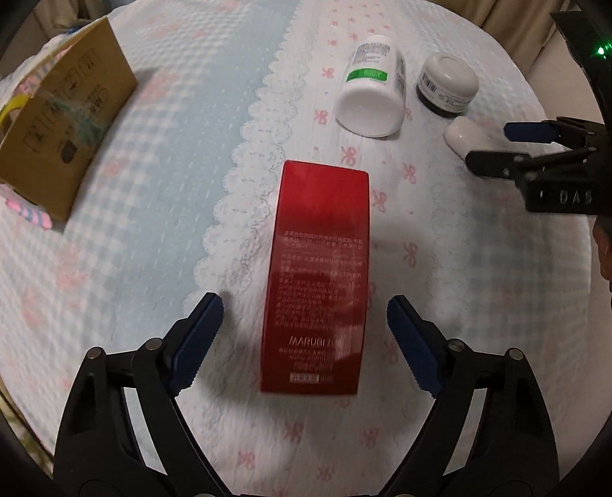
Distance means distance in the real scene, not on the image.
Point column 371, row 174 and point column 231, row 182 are 9.2 cm apart.
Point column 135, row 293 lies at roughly 11.4 cm from the camera.
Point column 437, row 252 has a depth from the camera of 13.9 cm.
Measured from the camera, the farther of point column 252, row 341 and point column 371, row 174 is point column 371, row 174.
